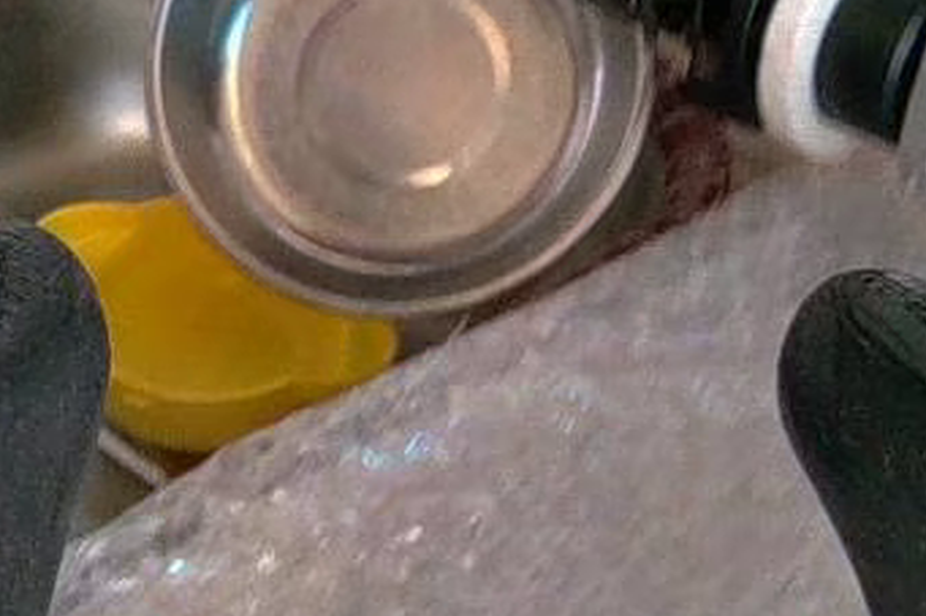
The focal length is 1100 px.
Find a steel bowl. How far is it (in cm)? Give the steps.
Pixel: (400, 120)
Endpoints: (153, 67), (647, 67)
Size in the image = 647 − 153 = 494 px
Physical size ≈ 16.0 cm
Depth = focal length × physical size ÷ size in the image = 1100 × 16.0 ÷ 494 = 35.6 cm
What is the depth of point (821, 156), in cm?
28.6
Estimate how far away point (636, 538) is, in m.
0.19
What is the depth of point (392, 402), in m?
0.20
